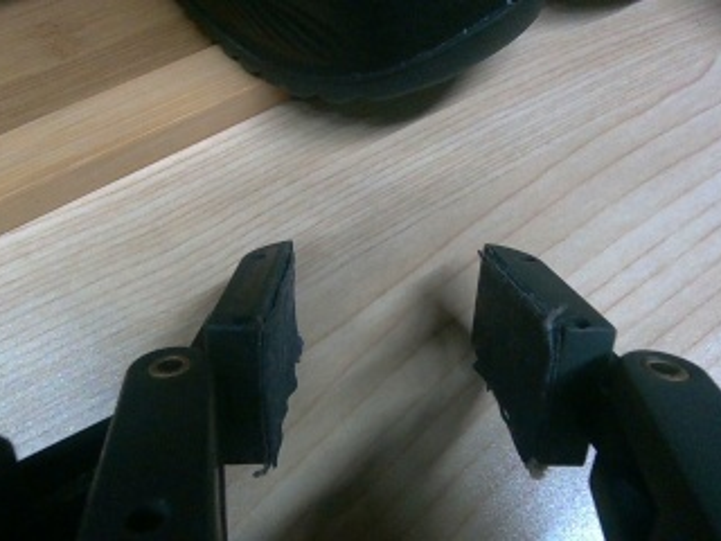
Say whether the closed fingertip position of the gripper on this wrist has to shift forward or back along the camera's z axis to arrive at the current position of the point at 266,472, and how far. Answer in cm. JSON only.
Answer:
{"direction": "back", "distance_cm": 1.8}

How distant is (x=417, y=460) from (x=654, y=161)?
10.4 cm

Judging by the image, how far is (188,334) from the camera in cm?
10.8

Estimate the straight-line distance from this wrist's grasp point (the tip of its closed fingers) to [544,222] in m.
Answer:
0.05

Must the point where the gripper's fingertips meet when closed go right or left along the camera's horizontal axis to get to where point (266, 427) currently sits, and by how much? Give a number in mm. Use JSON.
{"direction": "left", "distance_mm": 19}

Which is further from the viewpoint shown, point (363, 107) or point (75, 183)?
point (363, 107)

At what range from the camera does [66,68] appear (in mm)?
135

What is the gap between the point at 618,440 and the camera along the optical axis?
0.07m

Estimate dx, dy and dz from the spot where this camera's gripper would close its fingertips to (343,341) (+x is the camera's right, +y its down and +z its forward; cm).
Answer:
(-0.9, 0.8, -0.5)

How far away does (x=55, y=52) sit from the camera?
0.14 meters

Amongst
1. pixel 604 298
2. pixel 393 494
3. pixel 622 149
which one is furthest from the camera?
pixel 622 149

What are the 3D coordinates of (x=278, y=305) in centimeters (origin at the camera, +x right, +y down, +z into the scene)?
(-1.3, 0.6, 7.9)

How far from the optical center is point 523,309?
7.6 cm

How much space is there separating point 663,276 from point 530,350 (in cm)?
6.6

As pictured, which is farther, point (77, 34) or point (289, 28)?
point (77, 34)

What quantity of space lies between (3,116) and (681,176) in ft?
0.60

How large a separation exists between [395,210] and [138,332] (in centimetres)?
6.8

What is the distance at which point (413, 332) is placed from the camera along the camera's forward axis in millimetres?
110

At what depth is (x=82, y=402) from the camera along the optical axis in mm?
100

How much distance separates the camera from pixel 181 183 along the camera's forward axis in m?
0.13

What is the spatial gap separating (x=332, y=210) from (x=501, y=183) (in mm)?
45

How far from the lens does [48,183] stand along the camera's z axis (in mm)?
114

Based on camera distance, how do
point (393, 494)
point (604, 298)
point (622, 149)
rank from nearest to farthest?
point (393, 494), point (604, 298), point (622, 149)

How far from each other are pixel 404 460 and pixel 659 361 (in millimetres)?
51

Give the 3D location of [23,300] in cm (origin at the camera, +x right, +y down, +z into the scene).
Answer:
(-7.8, 0.7, 10.9)

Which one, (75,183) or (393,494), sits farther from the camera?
(75,183)

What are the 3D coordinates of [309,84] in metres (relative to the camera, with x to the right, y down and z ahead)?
(-0.012, -0.044, 0.116)
